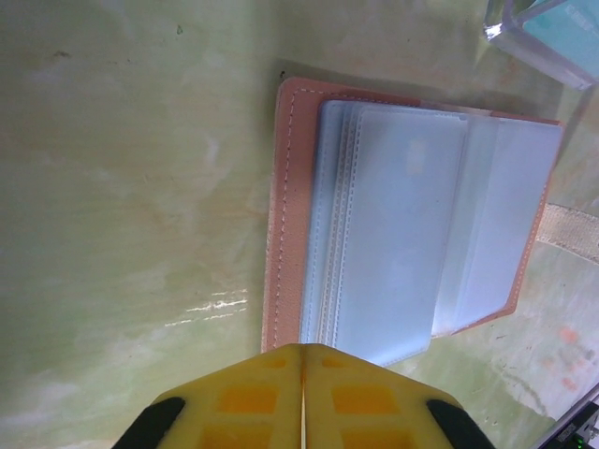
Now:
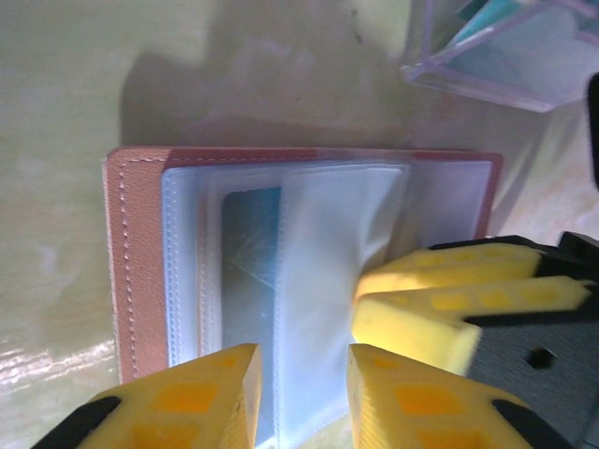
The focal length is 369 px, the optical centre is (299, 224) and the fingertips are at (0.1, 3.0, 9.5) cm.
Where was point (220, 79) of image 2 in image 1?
[356, 7]
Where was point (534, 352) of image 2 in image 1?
out of view
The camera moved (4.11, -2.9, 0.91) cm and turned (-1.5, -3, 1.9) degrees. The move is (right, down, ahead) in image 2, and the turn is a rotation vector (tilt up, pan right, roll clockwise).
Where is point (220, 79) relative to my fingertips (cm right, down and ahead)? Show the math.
Same point in image 1: (356, 7)
Lens distortion: small
Corrected for the turn = (356, 7) rotated by (1.5, 3, -1.9) degrees = (369, -10)
Disparity in x = 369 − 220 = 149 px
Pixels from centre = 369 − 299 = 70 px
Depth = (focal length × move right − pixels from centre × move ahead) / disparity = (369 × 4.11 − 70 × 0.91) / 149 = (1516.59 − 63.7) / 149 = 1452.89 / 149 = 9.8 cm
Right of the camera = (x − centre x) × depth / focal length = (220 − 299) × 9.8 / 369 = -2.1 cm
Down from the camera = (y − centre y) × depth / focal length = (79 − 224) × 9.8 / 369 = -3.9 cm
From the fingertips = (right, down, depth) − fingertips = (-2.1, -3.9, 9.8) − (0.1, 3.0, 9.5) = (-2.2, -6.9, 0.3) cm
If I closed now, would that point be between the fingertips? no
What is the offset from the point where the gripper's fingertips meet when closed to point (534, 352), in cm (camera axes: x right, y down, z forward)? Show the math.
Same point in image 1: out of view, so can't triangulate
Depth ≈ 8.8 cm
Right of the camera = (x − centre x) × depth / focal length = (534 − 299) × 8.8 / 369 = 5.6 cm
Down from the camera = (y − centre y) × depth / focal length = (352 − 224) × 8.8 / 369 = 3.1 cm
From the fingertips = (right, down, depth) − fingertips = (5.6, 3.1, 8.8) − (0.1, 3.0, 9.5) = (5.5, 0.1, -0.7) cm
If I closed now, would that point be between the fingertips? no
